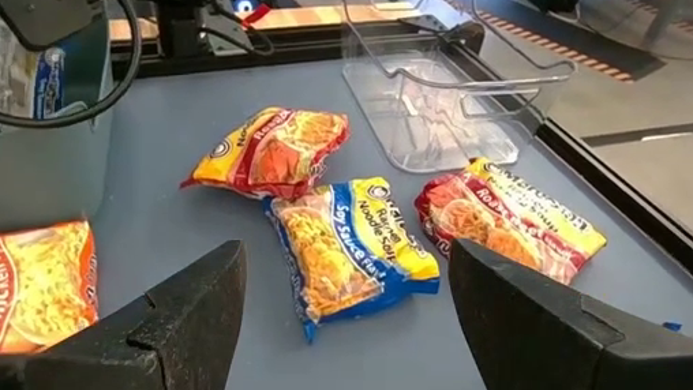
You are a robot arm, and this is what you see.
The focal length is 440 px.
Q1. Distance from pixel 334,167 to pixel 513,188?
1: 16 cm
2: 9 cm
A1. 1

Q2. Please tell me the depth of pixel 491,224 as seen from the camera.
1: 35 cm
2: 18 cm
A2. 1

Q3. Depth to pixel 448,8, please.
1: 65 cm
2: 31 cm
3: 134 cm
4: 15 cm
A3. 1

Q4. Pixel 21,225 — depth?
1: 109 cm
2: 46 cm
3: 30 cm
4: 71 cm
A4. 3

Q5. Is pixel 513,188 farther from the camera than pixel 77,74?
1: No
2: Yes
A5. 1

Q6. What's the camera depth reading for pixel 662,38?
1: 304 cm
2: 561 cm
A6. 1

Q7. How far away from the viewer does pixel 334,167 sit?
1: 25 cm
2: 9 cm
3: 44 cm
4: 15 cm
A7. 3

